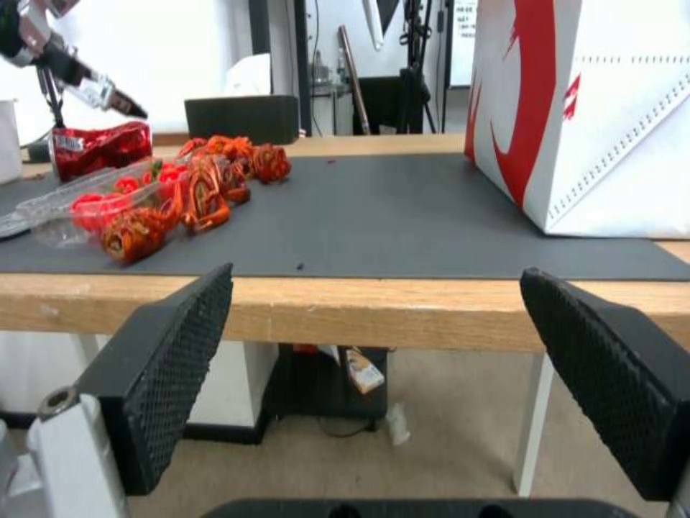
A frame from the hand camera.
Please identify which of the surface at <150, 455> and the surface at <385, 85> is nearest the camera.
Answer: The surface at <150, 455>.
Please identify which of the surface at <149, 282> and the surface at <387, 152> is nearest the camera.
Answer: The surface at <149, 282>.
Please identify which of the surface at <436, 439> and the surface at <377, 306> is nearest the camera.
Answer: The surface at <377, 306>.
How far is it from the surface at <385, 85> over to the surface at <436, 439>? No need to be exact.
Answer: Approx. 205 centimetres.
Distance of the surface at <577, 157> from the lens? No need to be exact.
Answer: Approx. 24 centimetres.
